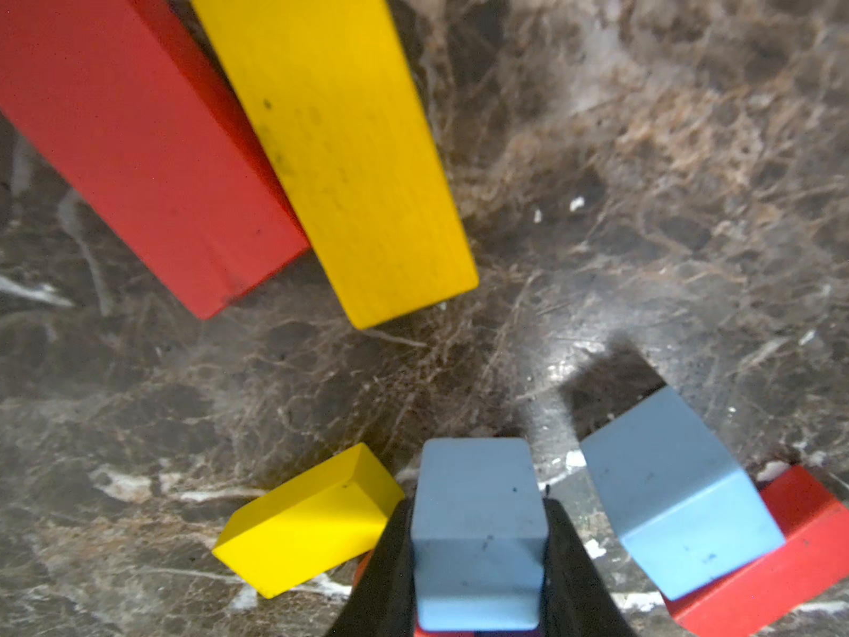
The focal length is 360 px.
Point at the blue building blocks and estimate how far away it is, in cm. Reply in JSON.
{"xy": [476, 479], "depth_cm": 8.9}
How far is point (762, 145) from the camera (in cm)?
7.9
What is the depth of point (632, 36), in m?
0.071
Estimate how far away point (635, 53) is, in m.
0.072
